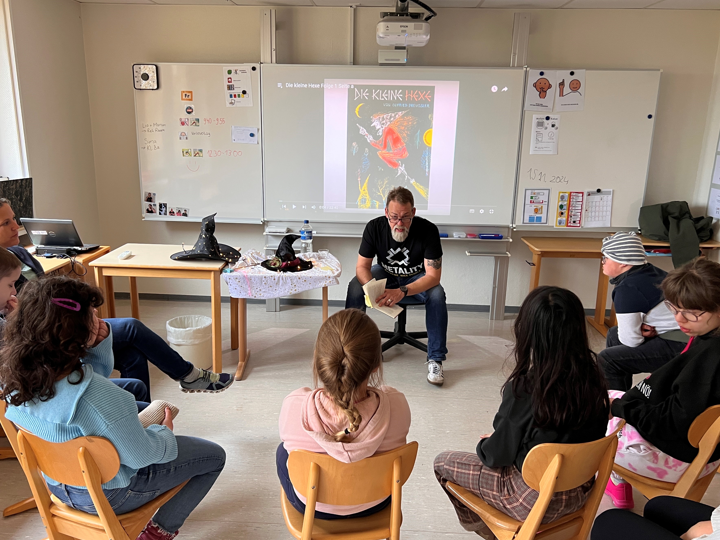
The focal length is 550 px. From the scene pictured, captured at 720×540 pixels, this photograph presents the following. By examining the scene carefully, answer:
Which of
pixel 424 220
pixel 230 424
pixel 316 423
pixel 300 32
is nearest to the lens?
pixel 316 423

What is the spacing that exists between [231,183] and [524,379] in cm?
332

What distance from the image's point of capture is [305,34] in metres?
4.08

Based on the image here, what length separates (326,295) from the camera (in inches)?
138

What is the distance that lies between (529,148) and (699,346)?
2630 mm

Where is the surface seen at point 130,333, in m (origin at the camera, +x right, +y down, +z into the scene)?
(-1.01, 0.28, 2.38)

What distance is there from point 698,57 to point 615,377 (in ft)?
9.09

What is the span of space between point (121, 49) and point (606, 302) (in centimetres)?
429

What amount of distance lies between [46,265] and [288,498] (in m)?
2.18

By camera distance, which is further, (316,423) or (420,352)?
(420,352)

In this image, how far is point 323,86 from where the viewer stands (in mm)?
4031

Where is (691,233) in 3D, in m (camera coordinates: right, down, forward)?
(2.33, -0.26, 3.88)

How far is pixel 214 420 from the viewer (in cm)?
276

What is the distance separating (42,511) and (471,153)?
3.51m

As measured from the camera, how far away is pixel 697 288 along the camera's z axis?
1797mm

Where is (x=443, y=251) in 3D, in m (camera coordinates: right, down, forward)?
(0.68, -0.15, 4.44)

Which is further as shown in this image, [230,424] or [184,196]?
[184,196]

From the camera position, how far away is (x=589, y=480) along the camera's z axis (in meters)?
1.48

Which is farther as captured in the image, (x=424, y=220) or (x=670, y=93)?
(x=670, y=93)

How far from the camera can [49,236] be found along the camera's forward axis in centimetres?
319

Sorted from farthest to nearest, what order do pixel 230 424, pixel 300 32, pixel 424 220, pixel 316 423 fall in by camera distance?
pixel 300 32, pixel 424 220, pixel 230 424, pixel 316 423

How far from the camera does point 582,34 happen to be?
4017 mm

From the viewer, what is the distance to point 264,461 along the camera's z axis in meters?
2.43
